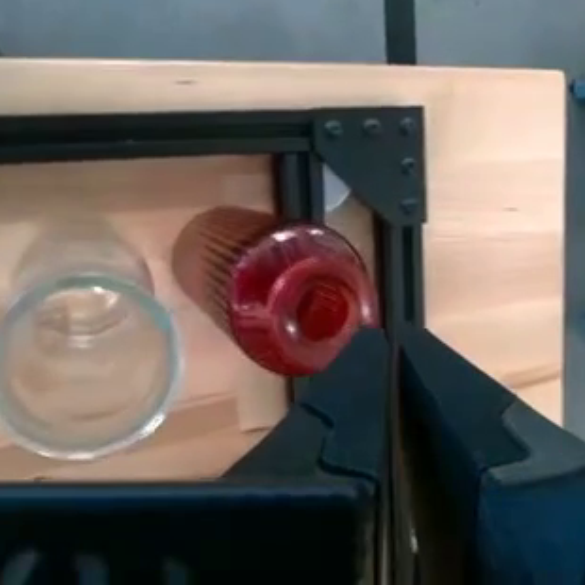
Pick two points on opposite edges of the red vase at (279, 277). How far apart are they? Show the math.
True span ≈ 4.6 cm
Edge pixels: (225, 330), (330, 228)
Span in pixels = sqrt((330 - 225)^2 + (330 - 228)^2) = 146 px
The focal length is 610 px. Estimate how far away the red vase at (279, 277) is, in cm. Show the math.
Distance from the camera = focal length * true span / span in pixels = 610 * 4.6 / 146 = 19.2 cm
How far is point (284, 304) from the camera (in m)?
0.185
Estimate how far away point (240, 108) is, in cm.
29.7
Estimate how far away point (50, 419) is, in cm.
15.0
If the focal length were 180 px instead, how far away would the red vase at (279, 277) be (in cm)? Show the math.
Distance from the camera = focal length * true span / span in pixels = 180 * 4.6 / 146 = 5.7 cm
